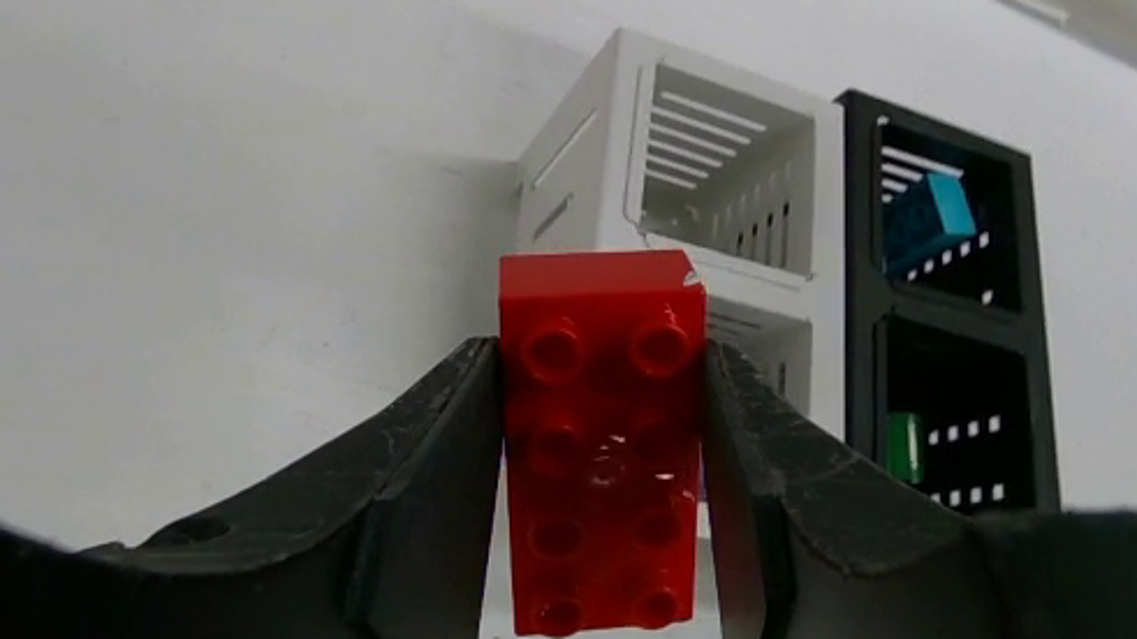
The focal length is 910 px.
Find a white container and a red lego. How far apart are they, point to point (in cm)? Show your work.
White container: at (686, 179), depth ~ 44.2 cm
Red lego: at (603, 445), depth ~ 14.3 cm
Gap in the image plane ~ 7.5 cm
Depth gap = 44.2 - 14.3 = 29.9 cm
Distance = sqrt(gap in the image plane**2 + depth gap**2) = sqrt(7.5**2 + 29.9**2) = 30.8 cm
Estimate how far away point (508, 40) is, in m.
0.486
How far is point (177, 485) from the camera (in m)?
0.355
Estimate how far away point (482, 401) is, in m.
0.125
